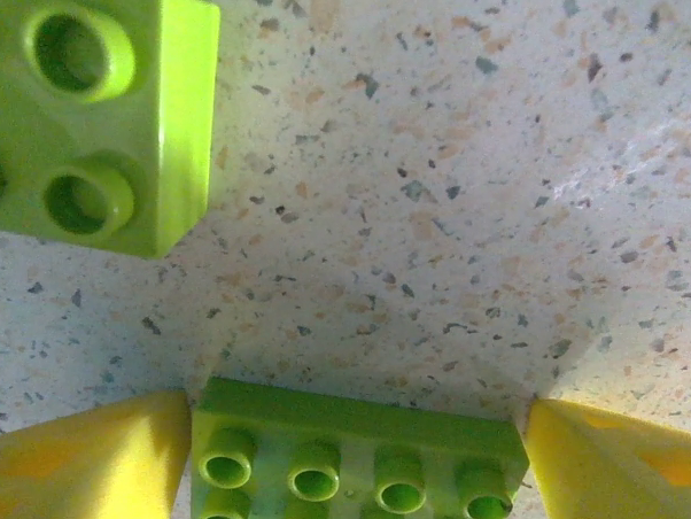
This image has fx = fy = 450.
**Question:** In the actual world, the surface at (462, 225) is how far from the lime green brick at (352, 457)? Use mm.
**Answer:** Around 47 mm.

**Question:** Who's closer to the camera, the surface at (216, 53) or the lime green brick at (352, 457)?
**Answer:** The surface at (216, 53).

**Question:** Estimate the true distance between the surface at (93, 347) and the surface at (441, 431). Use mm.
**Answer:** Around 70 mm.

